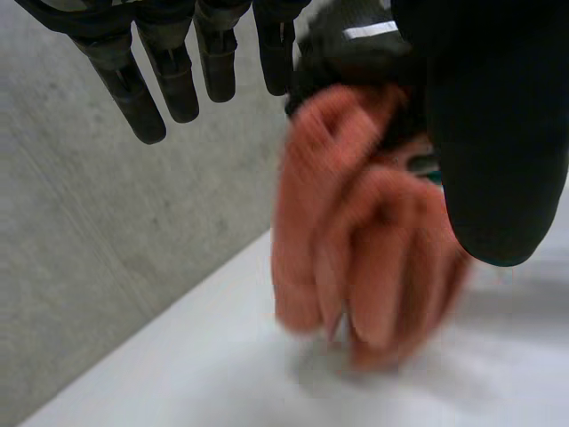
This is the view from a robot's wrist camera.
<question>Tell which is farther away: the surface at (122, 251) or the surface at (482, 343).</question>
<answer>The surface at (122, 251) is further away.</answer>
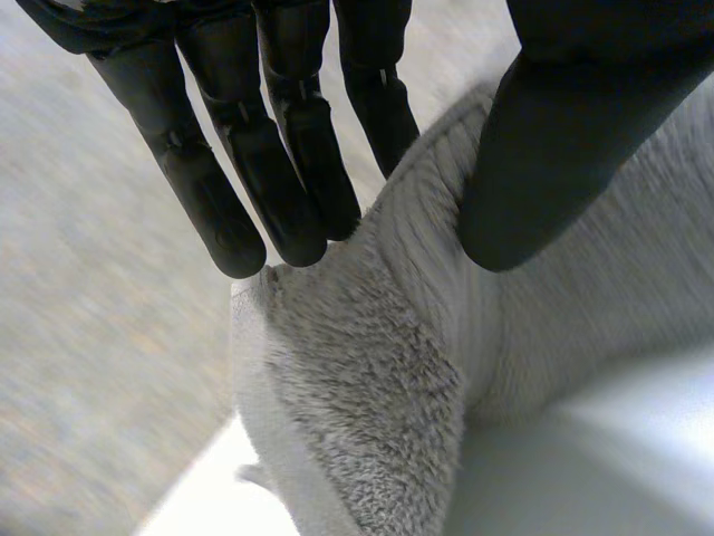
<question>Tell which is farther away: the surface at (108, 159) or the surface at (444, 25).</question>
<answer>The surface at (444, 25) is further away.</answer>
